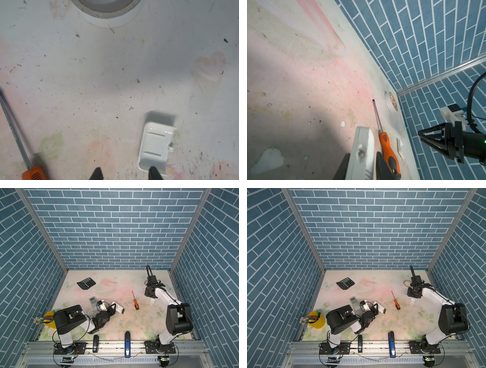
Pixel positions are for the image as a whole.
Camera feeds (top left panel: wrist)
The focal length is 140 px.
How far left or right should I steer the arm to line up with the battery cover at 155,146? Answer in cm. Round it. 4 centimeters right, approximately.
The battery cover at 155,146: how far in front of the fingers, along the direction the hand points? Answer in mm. About 68 millimeters along the axis.
